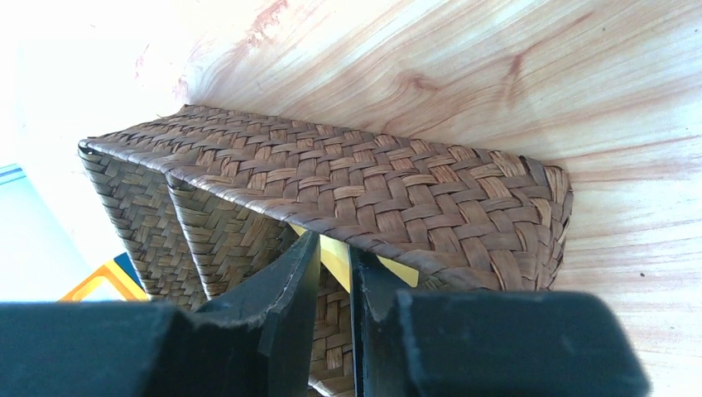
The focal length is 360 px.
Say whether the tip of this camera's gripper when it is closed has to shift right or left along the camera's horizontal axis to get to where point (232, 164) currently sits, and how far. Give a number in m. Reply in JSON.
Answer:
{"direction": "left", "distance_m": 0.044}

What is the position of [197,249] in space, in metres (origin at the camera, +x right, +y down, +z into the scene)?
(-0.076, 0.027, 0.178)

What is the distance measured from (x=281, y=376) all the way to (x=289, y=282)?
2.5 cm

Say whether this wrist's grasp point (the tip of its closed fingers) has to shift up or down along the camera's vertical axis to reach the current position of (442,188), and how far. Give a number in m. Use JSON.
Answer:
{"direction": "up", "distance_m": 0.021}

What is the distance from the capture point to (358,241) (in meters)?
0.099

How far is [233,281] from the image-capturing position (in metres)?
0.205

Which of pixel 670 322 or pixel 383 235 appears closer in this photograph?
pixel 383 235

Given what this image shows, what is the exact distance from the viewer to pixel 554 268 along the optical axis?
0.132 m

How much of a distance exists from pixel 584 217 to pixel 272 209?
0.387ft

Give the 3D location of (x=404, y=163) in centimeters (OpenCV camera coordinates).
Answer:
(2.2, -1.3, 14.0)

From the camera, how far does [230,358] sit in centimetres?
5.0

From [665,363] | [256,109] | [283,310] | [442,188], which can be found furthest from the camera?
[256,109]

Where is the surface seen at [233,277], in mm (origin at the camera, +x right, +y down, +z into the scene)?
(-66, 47, 204)

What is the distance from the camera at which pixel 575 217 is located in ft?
0.453

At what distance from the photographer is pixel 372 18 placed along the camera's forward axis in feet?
0.496

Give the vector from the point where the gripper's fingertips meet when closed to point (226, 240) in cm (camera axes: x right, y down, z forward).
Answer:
(-6.0, 0.6, 4.4)

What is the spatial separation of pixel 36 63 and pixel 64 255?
603 millimetres

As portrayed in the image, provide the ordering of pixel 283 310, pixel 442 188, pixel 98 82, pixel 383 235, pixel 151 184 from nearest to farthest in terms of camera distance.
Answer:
pixel 283 310, pixel 383 235, pixel 442 188, pixel 151 184, pixel 98 82

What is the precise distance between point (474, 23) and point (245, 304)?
12.3cm

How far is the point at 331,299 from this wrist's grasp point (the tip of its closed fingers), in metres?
0.070

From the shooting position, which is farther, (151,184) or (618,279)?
(151,184)

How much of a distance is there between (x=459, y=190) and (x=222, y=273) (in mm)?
139

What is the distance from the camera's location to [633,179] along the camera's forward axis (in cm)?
12.1

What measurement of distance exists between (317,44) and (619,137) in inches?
5.20

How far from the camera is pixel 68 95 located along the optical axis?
0.408m

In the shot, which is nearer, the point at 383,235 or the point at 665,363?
the point at 383,235

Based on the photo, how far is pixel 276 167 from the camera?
148 millimetres
